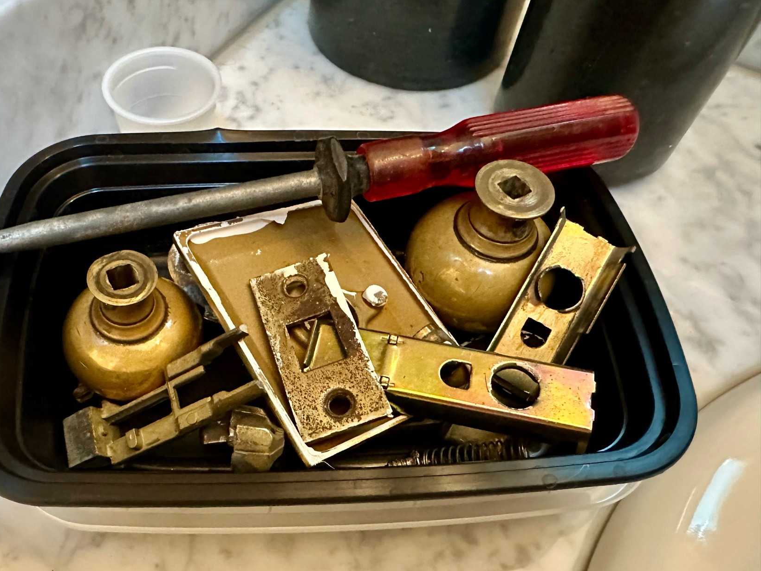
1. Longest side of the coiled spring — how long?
0.044m.
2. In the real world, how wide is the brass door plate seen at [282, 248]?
0.064m.
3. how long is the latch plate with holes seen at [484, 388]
0.085m.
